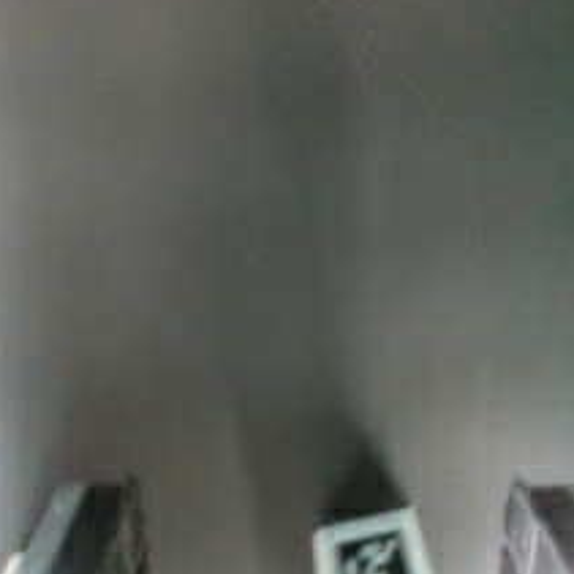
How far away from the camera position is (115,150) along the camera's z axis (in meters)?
0.116

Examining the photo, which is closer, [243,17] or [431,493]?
[243,17]

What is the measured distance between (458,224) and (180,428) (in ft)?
0.287

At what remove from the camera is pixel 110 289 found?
0.402ft

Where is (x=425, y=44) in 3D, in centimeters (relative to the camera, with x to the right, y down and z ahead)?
(3.6, -3.5, 11.1)

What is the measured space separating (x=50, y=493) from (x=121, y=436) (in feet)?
0.083

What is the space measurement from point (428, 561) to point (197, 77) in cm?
10.9

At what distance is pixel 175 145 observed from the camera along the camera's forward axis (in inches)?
4.54

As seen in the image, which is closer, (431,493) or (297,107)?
(297,107)

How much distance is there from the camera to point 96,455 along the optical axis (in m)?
0.132

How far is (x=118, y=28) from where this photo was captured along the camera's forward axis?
110 mm

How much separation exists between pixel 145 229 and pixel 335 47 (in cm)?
5.8

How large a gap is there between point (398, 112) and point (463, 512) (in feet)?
0.245

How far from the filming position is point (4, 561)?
139 mm

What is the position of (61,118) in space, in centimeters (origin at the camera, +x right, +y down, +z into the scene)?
(-5.9, -2.5, 11.4)

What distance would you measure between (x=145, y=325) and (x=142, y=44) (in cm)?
4.3

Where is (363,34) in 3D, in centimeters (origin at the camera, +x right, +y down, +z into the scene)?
(2.0, -3.7, 11.0)

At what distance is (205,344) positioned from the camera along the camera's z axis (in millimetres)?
125

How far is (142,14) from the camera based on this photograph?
0.110 meters

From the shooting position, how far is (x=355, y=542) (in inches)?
5.13
